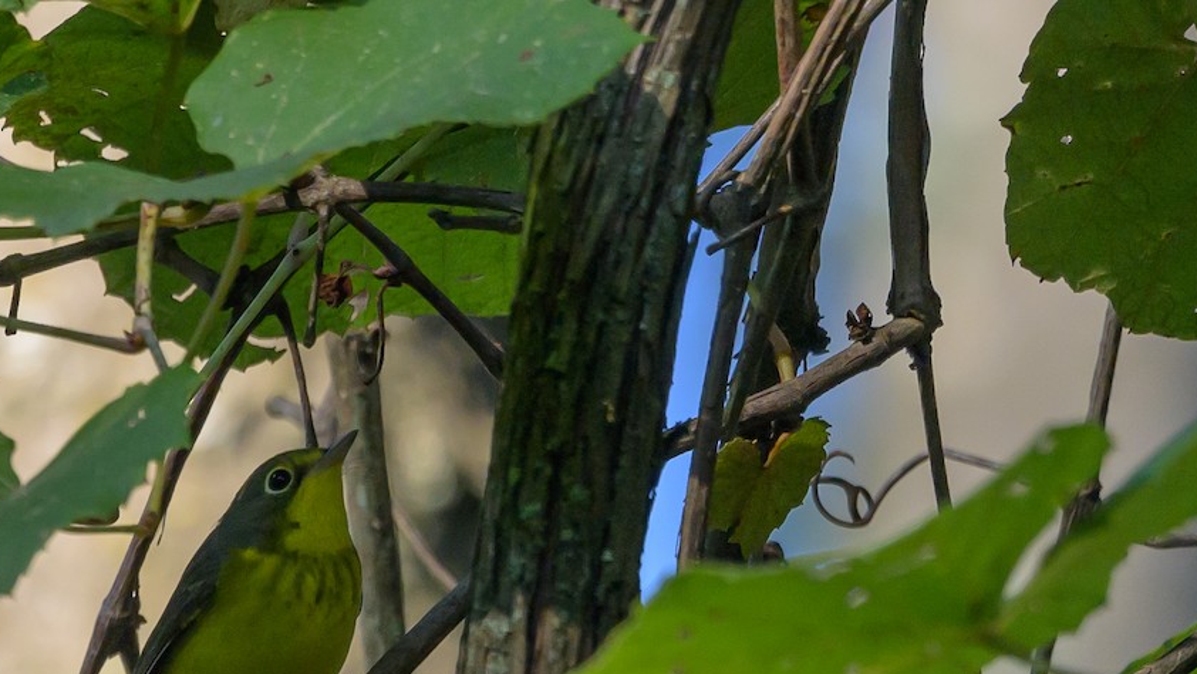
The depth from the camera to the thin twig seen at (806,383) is 795 millimeters.
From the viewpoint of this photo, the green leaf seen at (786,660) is 504 millimeters away.
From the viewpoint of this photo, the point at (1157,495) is 502 millimeters away.
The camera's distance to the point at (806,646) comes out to 504 millimeters.
